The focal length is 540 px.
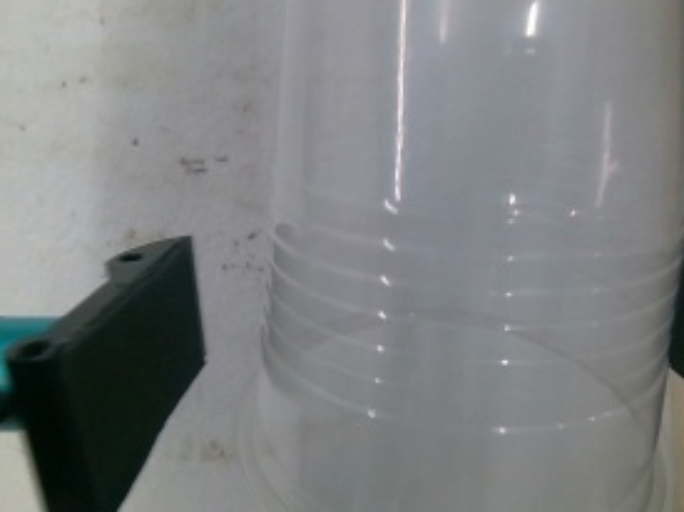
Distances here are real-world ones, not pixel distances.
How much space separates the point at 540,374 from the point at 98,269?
15.0cm

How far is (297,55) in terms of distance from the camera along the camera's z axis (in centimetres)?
18.4

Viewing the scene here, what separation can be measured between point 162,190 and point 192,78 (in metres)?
0.039

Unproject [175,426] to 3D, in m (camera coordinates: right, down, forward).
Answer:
(-0.055, 0.057, 0.185)

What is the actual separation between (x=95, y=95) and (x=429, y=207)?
0.387ft

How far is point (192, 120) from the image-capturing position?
18.6cm

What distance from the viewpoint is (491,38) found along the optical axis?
176mm

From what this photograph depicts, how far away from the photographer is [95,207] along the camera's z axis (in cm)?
18.7

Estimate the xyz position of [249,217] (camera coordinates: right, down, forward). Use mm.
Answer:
(-30, -13, 185)

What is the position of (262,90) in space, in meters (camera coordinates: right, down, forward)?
(-0.026, -0.056, 0.186)

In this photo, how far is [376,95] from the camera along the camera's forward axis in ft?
0.589

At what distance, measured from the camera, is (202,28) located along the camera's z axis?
18.7 centimetres

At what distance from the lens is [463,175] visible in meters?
0.176

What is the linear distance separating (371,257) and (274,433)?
0.222 ft

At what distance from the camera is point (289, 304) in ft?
0.598

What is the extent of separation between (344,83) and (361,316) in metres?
0.078

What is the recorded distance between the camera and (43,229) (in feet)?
0.617

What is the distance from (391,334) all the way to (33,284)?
0.120 meters
